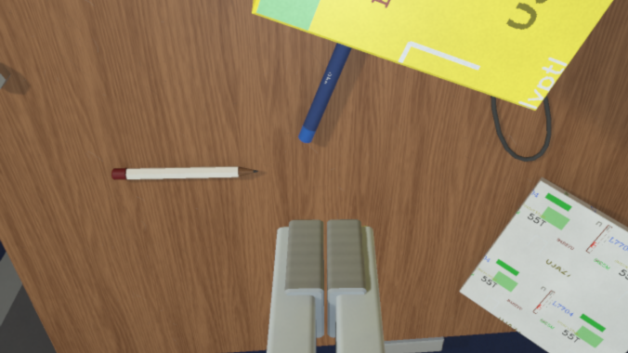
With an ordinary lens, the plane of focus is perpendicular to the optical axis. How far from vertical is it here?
51 deg
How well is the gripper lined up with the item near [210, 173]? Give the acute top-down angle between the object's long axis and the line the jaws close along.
2 deg
